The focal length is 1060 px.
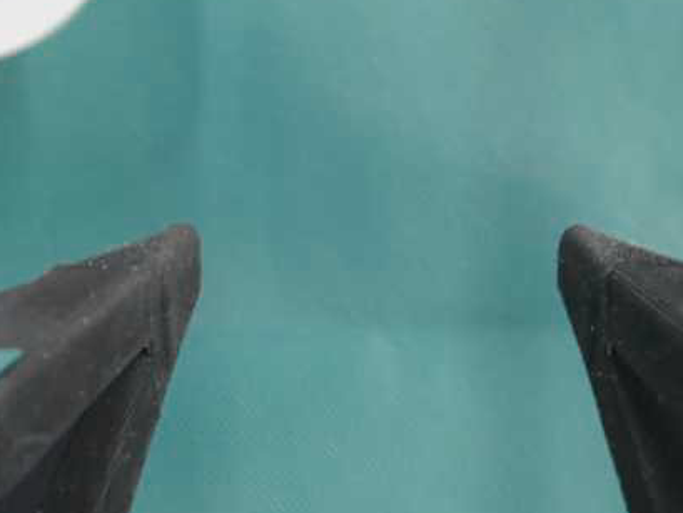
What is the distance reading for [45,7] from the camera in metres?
0.21

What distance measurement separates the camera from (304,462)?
250 millimetres

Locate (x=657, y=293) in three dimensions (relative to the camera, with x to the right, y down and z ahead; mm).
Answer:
(37, 4, 125)

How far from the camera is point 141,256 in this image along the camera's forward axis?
0.14 meters

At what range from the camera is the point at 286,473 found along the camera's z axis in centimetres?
25.0

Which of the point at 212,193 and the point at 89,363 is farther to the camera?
the point at 212,193

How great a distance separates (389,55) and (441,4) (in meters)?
0.02

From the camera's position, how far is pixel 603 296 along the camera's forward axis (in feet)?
0.47

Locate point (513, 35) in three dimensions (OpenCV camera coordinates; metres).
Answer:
(0.041, -0.052, 0.249)

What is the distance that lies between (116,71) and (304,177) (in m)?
0.05

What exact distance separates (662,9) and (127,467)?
175 millimetres

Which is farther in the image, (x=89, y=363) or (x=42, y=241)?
(x=42, y=241)

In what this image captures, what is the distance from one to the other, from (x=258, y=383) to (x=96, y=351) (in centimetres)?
13.0

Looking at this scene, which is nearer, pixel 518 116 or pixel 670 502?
pixel 670 502

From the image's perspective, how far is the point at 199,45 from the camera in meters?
0.25

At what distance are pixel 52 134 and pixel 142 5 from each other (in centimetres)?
3.7

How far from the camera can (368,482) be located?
25.0cm

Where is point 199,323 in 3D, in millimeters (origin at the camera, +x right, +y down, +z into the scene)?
(-33, 16, 250)

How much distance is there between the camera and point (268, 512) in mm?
250

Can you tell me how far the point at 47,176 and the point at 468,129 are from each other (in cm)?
10.0

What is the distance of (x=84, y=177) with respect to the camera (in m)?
0.25
